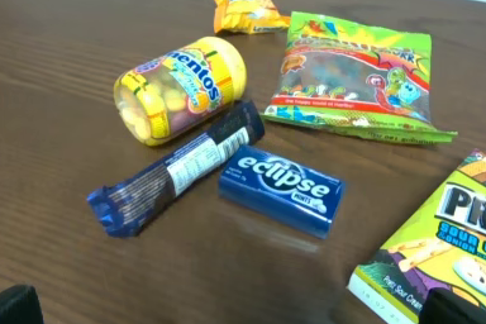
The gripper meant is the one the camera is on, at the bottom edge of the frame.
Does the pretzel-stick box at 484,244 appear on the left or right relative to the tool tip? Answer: right
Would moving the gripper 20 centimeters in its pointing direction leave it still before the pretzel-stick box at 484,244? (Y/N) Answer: N
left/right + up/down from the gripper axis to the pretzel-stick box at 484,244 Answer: right: 14.5 centimeters; down: 6.9 centimeters
